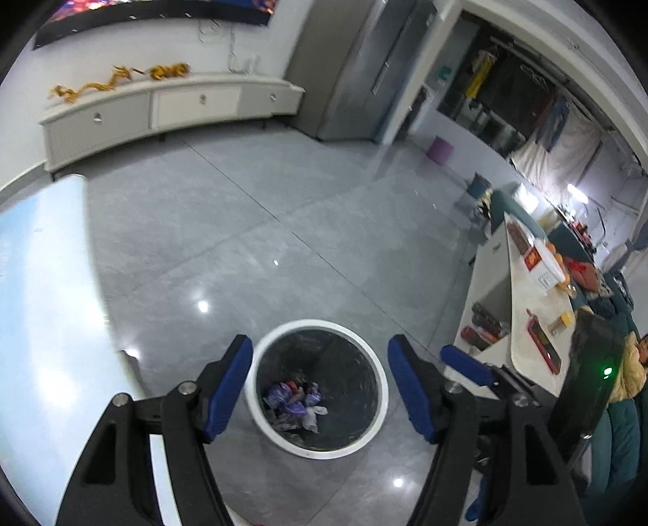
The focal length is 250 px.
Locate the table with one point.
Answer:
(45, 308)

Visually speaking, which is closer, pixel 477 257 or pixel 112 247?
pixel 112 247

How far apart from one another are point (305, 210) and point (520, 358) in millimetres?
999

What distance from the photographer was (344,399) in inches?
19.37

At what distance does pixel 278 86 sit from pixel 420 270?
1.54 m

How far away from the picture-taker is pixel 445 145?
9.387ft

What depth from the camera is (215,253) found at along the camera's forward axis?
2.585 ft

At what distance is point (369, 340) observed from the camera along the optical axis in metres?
0.78

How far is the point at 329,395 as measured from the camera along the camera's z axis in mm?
533

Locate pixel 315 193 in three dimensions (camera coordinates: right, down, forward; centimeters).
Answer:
(-2.8, -40.7, 123.8)

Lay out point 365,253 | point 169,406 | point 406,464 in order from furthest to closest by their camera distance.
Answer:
point 365,253
point 406,464
point 169,406

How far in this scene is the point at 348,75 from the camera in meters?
1.35

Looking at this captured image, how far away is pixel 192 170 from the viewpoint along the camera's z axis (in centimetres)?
103.9

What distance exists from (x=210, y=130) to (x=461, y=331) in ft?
6.00

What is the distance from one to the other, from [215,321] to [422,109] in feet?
11.95

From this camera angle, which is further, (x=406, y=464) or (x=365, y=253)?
(x=365, y=253)

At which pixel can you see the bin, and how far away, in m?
(381, 399), 0.385 m

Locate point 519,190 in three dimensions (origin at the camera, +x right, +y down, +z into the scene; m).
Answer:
(2.768, -1.149, 2.505)

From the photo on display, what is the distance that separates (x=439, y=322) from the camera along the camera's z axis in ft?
3.11
